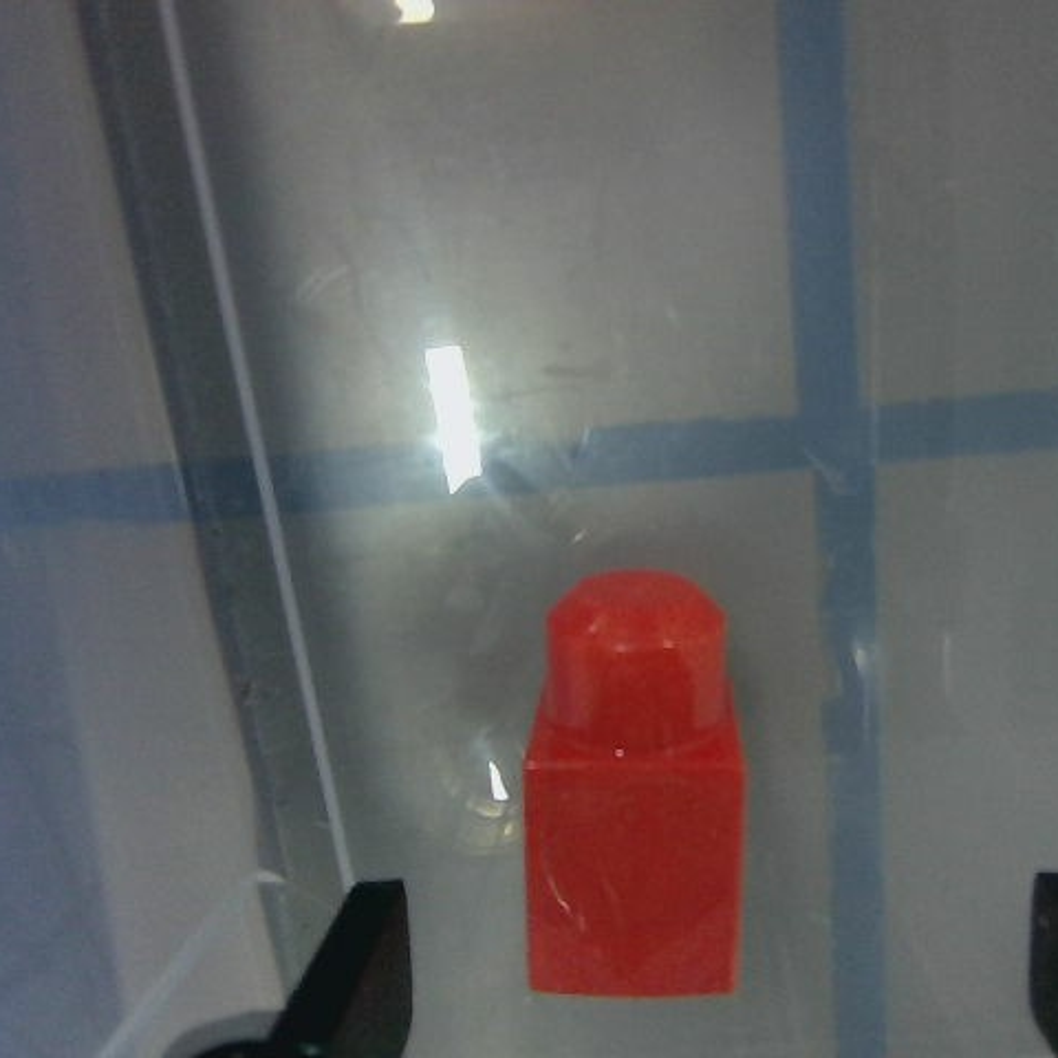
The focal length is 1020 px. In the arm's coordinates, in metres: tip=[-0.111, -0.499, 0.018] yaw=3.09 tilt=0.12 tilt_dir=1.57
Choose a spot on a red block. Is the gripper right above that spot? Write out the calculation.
Red block: pixel (633, 807)
Where the gripper would land: (713, 899)
Gap right in the image: about -0.012 m
Gap up in the image: about 0.024 m
Image right, in the arm's axes = (cos(yaw), sin(yaw)) = (cos(3.09), sin(3.09)) = (-0.999, 0.052)
Image up, in the arm's axes = (-sin(yaw), cos(yaw)) = (-0.052, -0.999)
Move = gap right * image right + gap up * image up = -0.012 * (-0.999, 0.052) + 0.024 * (-0.052, -0.999) = (0.011, -0.025) m
Target = tip + move = (-0.111, -0.499) + (0.011, -0.025) = (-0.100, -0.524) m
Length of the move = sqrt(0.011^2 + (-0.025)^2) = 0.027 m
Lined up (within 0.02 m)? 0.027 >= 0.02, so no
